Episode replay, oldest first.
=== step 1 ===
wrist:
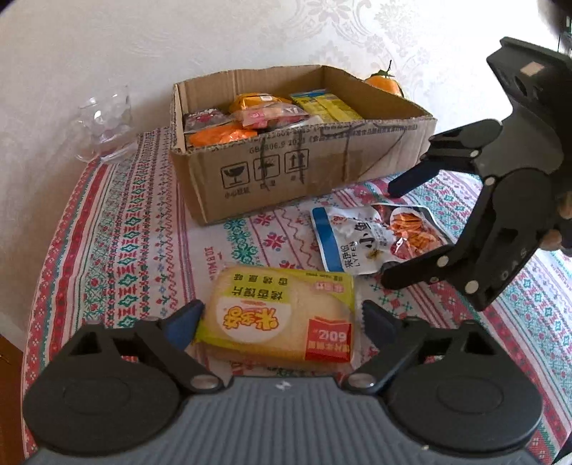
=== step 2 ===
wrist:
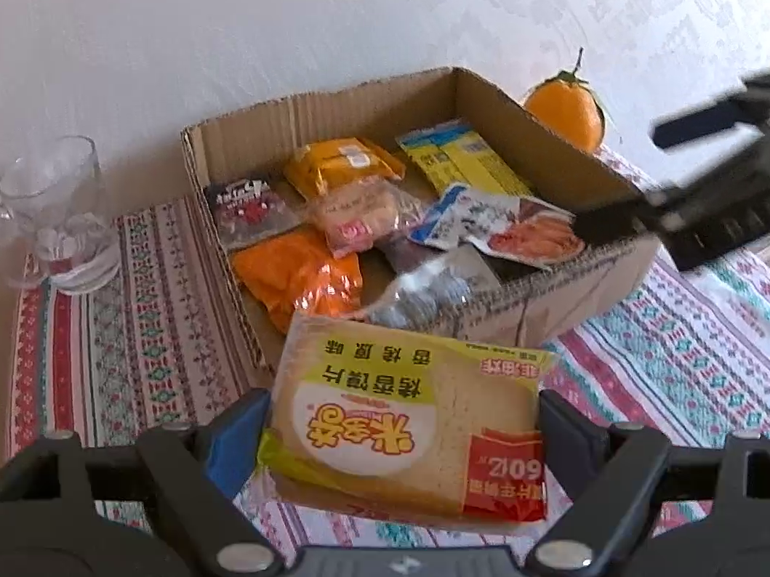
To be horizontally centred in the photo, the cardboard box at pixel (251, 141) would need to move right.
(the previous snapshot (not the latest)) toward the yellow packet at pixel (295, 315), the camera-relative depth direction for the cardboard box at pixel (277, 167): closer
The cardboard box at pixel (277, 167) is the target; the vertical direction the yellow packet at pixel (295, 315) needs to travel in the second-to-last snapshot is up.
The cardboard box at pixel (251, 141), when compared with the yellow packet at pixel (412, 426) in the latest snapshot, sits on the left.
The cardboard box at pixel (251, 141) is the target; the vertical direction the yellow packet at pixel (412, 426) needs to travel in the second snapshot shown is up.
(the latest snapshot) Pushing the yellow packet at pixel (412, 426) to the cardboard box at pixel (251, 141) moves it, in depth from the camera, farther
